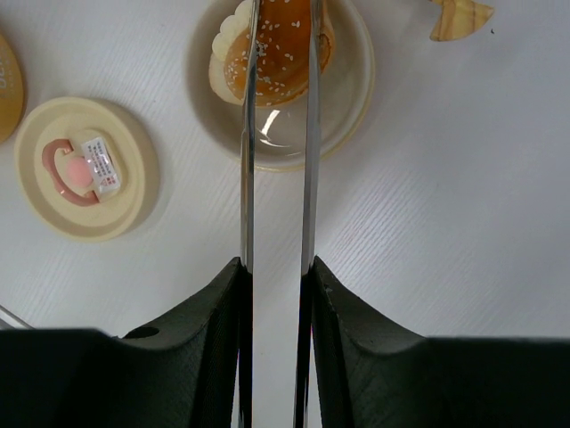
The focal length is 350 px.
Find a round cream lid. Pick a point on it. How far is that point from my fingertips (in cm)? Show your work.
Where the fingertips would meet: pixel (276, 264), depth ≈ 14.9 cm
Round cream lid: pixel (87, 165), depth ≈ 26.7 cm
Forward = object depth − fingertip depth = 26.7 − 14.9 = 11.8 cm
Right of the fingertips ≈ -14.8 cm
Down from the fingertips ≈ -6.0 cm
Total distance = √(forward² + right² + down²) = √(11.8² + (-14.8)² + (-6.0)²) = 19.9 cm
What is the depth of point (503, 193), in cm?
24.4
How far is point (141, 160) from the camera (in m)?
0.261
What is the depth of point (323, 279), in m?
0.116
